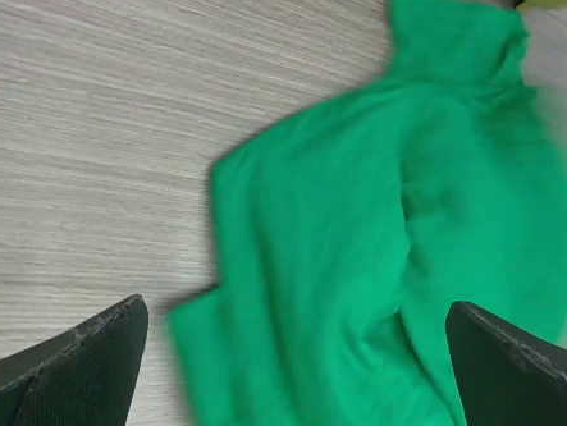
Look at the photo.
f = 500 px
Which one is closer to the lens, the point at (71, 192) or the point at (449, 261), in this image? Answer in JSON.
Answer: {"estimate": "point at (71, 192)"}
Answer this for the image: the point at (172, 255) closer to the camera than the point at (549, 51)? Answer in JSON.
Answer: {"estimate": true}
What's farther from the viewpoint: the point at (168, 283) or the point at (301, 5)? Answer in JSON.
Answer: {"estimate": "point at (301, 5)"}
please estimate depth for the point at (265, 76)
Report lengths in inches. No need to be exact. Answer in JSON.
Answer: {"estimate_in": 14}
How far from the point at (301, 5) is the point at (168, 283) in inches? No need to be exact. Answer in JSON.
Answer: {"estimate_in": 8}
